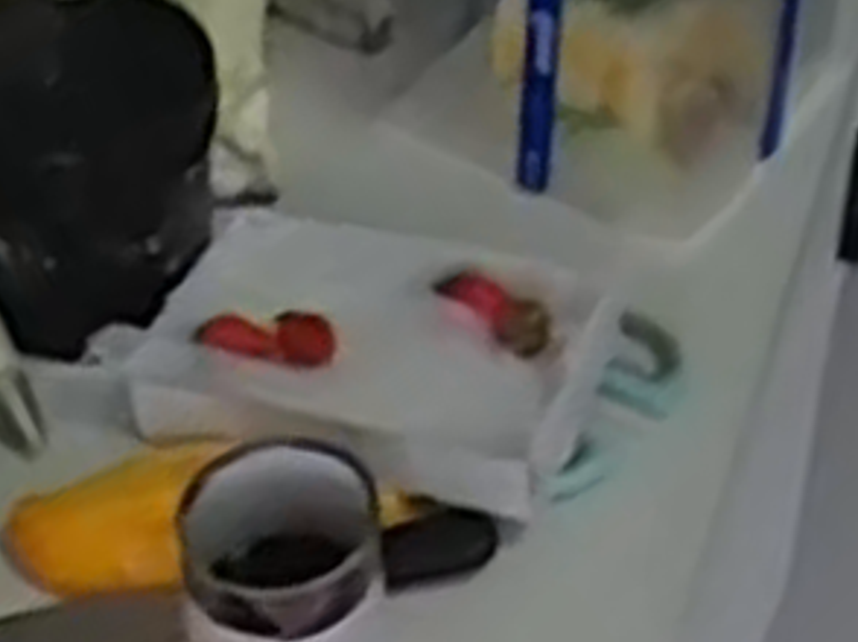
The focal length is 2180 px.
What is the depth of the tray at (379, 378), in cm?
97.2
